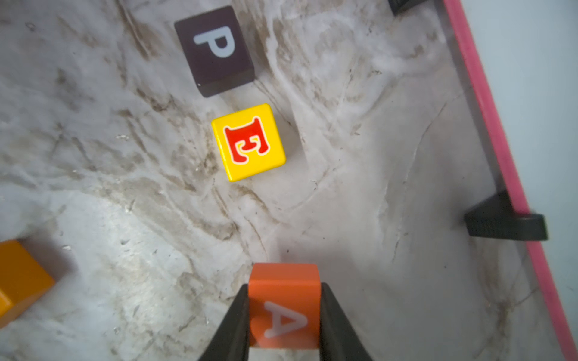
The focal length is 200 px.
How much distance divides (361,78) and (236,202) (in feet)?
0.333

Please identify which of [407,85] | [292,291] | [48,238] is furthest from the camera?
[407,85]

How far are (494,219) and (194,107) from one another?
17.9cm

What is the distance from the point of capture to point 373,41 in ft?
0.407

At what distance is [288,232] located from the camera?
0.118 meters

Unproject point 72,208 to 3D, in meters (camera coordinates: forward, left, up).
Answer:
(0.102, 0.108, -0.014)

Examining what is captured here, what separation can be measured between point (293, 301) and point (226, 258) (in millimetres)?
49

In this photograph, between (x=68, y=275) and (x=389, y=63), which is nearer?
(x=68, y=275)

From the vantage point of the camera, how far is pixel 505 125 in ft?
0.355

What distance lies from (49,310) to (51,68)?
113mm

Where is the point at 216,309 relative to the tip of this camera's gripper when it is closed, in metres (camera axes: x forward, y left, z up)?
(0.017, 0.039, -0.016)

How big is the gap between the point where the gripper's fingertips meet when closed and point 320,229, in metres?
0.039

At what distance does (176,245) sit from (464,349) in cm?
19.4

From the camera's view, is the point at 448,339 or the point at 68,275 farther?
the point at 448,339

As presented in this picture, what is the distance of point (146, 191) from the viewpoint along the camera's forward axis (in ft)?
0.351

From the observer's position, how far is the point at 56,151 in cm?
10.1

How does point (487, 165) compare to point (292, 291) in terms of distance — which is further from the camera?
point (487, 165)

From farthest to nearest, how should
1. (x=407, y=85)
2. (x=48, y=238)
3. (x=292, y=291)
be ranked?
(x=407, y=85)
(x=48, y=238)
(x=292, y=291)

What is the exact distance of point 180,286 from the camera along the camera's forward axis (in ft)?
0.359

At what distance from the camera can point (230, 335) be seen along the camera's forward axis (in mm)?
65

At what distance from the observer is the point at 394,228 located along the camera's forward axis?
127mm

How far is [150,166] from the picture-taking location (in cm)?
10.7

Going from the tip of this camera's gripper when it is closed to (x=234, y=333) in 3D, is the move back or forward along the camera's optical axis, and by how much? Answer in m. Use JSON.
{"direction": "back", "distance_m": 0.029}

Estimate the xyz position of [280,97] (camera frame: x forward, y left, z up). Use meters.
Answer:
(0.116, 0.003, 0.044)

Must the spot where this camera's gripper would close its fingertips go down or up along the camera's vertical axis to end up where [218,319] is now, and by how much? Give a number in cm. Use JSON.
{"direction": "down", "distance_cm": 2.2}

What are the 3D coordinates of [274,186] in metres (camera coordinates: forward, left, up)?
(0.116, 0.006, -0.004)

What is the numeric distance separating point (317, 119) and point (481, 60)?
9.0cm
